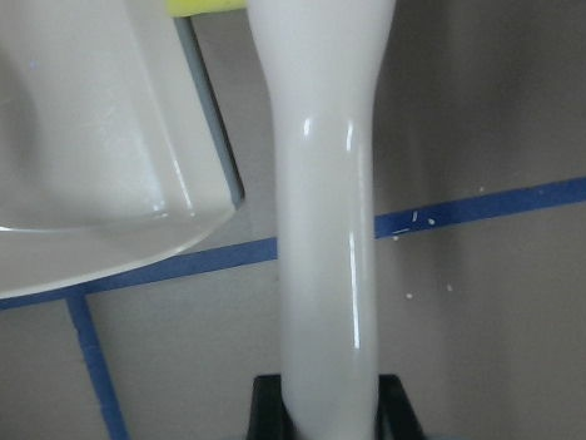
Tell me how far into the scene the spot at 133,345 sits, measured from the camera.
268 mm.
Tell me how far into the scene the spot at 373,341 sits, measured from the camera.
141 mm.
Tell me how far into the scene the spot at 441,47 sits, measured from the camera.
220 mm.
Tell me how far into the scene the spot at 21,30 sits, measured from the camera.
230 mm.
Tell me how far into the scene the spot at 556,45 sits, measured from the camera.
217 mm.
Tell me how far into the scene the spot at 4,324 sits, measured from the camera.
271 mm.
